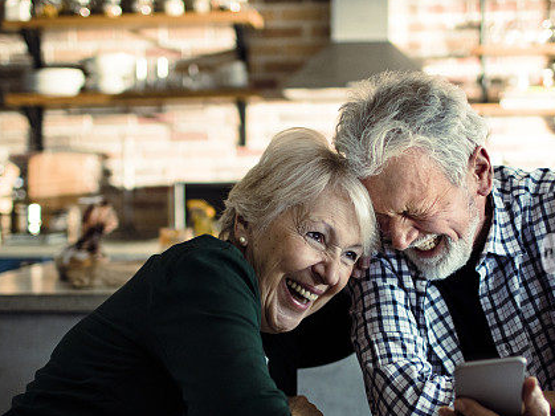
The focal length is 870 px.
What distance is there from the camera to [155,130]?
4660 mm

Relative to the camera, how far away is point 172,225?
4438mm

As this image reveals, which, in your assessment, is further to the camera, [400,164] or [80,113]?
[80,113]

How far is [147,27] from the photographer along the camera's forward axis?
15.3 ft

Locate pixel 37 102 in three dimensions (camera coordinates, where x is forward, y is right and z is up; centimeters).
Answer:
(451, -122, 53)

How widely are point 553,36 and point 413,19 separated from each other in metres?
0.69

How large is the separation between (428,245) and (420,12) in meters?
3.04

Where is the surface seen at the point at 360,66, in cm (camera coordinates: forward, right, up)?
(417, 40, 67)

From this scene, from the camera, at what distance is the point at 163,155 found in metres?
4.65

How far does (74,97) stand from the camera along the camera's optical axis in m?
4.45

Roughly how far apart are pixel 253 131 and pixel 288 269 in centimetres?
318

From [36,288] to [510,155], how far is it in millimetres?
2601

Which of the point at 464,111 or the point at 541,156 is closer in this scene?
the point at 464,111

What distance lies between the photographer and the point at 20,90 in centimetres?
478

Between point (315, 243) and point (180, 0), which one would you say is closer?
point (315, 243)

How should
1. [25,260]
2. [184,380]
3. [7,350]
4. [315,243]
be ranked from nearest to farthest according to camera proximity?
[184,380], [315,243], [7,350], [25,260]

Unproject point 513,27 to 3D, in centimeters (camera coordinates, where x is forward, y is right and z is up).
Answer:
(435, 117, 90)

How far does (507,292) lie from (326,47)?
2939mm

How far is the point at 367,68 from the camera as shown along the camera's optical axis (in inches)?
164

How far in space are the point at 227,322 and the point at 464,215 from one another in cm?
66

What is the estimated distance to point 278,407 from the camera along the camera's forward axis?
1.13m

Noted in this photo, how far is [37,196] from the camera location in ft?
15.2

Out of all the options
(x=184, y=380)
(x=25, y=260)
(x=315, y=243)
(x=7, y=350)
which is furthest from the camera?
(x=25, y=260)
